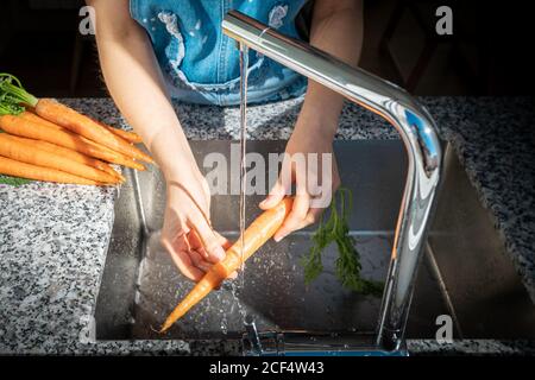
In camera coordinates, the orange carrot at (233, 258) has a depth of ninety-six centimetres.
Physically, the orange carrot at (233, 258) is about twenty-two centimetres in length.
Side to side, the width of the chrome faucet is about twenty-three centimetres.
